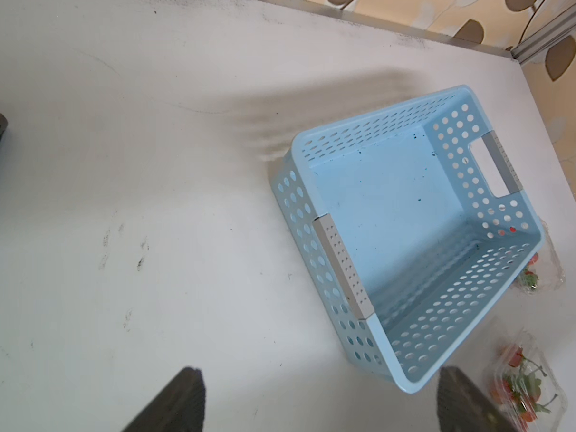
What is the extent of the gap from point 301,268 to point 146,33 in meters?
0.260

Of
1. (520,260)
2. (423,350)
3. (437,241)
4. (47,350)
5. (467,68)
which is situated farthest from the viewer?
(467,68)

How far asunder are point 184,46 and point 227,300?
238 mm

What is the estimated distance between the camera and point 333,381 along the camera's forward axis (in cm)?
29.9

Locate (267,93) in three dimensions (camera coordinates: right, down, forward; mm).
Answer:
(-21, -128, 353)

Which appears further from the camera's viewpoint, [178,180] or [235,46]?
[235,46]

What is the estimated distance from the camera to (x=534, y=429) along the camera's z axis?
13.97 inches

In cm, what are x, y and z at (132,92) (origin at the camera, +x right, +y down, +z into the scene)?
(-13.6, -10.3, 29.5)

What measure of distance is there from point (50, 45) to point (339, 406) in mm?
382

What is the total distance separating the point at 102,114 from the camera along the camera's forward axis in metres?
0.281

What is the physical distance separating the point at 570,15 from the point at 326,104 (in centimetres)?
61.6

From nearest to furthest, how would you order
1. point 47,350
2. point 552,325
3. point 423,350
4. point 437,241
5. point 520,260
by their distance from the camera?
point 47,350
point 423,350
point 520,260
point 437,241
point 552,325

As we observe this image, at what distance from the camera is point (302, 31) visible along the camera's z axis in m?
0.400

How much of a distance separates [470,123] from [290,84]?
0.237 m

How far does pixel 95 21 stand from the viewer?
0.979ft

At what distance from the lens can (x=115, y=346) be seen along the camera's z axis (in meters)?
0.245

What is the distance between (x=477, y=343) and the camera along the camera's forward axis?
38.3cm

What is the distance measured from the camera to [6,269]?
234 mm

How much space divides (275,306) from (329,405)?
3.79 inches

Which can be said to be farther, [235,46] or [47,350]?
[235,46]

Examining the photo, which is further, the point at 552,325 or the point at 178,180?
the point at 552,325

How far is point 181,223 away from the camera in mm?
283

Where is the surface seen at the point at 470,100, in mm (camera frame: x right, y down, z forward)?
(233, -138, 376)
